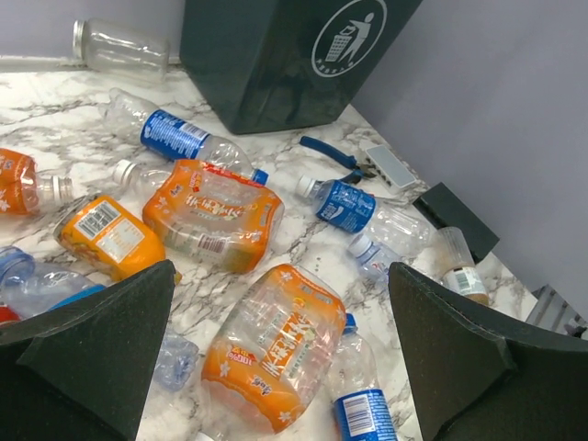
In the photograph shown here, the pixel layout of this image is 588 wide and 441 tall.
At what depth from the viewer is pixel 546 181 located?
63.6cm

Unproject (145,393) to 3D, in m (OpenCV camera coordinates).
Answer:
(-0.052, 0.058, 0.122)

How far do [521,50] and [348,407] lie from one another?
0.630m

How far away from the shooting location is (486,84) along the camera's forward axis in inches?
25.82

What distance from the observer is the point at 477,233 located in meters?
0.670

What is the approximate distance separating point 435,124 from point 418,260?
0.319 meters

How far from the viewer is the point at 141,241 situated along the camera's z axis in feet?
1.134

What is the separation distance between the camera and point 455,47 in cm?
67.5

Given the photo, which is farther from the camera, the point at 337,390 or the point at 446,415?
the point at 337,390

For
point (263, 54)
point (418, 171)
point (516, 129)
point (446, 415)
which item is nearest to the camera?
point (446, 415)

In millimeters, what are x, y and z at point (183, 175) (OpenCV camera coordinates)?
(-134, -58, 424)

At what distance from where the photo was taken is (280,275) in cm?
38.3

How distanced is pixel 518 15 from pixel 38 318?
0.761 m

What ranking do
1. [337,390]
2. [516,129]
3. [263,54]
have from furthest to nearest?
[516,129] → [263,54] → [337,390]

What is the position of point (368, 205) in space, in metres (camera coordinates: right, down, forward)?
(0.104, -0.028, 0.522)

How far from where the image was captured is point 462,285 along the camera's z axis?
1.760ft

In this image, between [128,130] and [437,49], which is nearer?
[128,130]

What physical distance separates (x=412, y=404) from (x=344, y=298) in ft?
0.493

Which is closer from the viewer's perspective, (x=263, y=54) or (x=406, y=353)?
(x=406, y=353)

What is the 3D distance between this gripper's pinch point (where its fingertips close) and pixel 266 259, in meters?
0.322

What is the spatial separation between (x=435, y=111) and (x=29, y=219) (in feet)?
2.326

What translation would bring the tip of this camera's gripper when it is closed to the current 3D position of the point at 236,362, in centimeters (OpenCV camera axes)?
(-4.5, 9.9, 15.8)

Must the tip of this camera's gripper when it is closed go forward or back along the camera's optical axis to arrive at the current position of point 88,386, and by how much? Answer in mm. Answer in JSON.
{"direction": "back", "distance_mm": 61}

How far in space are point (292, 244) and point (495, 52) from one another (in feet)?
1.656

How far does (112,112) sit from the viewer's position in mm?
467

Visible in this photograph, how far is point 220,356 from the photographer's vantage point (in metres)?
0.311

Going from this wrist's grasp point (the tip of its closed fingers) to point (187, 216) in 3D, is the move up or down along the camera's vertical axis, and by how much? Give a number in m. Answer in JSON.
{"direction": "up", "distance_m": 0.029}
